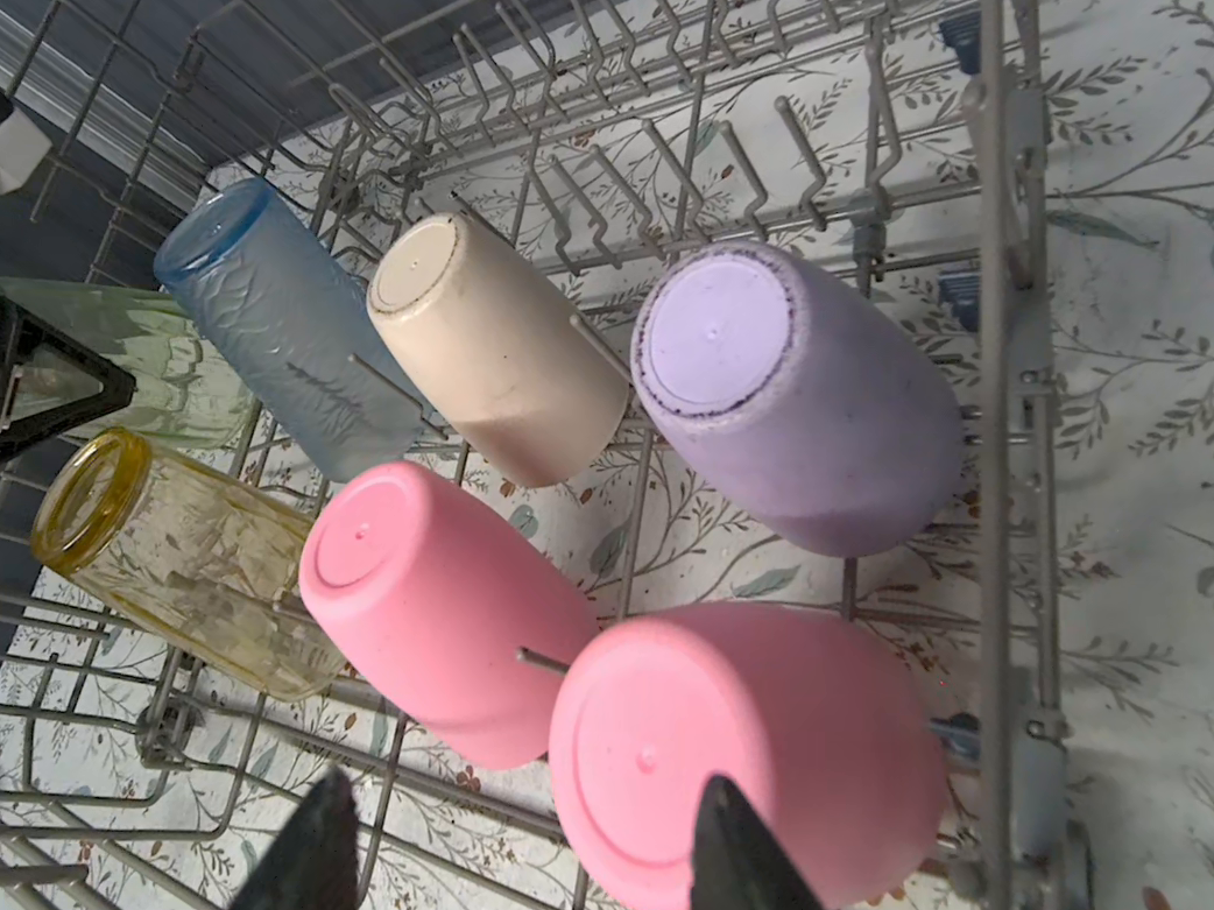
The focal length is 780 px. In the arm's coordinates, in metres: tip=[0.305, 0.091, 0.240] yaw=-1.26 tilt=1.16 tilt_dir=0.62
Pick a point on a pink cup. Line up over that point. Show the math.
Pink cup: pixel (740, 752)
Where the gripper would land: (925, 886)
Error right in the image ≈ -0.002 m
Error up in the image ≈ 0.017 m
Image right, in the arm's axes = (cos(yaw), sin(yaw)) = (cos(-1.26), sin(-1.26)) = (0.306, -0.952)
Image up, in the arm's axes = (-sin(yaw), cos(yaw)) = (0.952, 0.306)
Move = error right × image right + error up × image up = -0.002 × (0.306, -0.952) + 0.017 × (0.952, 0.306) = (0.016, 0.007) m
Goal = tip + move = (0.305, 0.091) + (0.016, 0.007) = (0.321, 0.098) m
Distance to move = √(0.016² + 0.007²) = 0.017 m
Already lined up (within 0.02 m)? 0.017 < 0.02, so yes
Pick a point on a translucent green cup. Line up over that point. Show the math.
Translucent green cup: pixel (171, 353)
Where the gripper would land: (925, 886)
Error right in the image ≈ -0.292 m
Error up in the image ≈ 0.236 m
Image right, in the arm's axes = (cos(yaw), sin(yaw)) = (cos(-1.26), sin(-1.26)) = (0.306, -0.952)
Image up, in the arm's axes = (-sin(yaw), cos(yaw)) = (0.952, 0.306)
Move = error right × image right + error up × image up = -0.292 × (0.306, -0.952) + 0.236 × (0.952, 0.306) = (0.135, 0.350) m
Goal = tip + move = (0.305, 0.091) + (0.135, 0.350) = (0.440, 0.441) m
Distance to move = √(0.135² + 0.350²) = 0.375 m
Already lined up (within 0.02 m)? 0.375 ≥ 0.02, so no
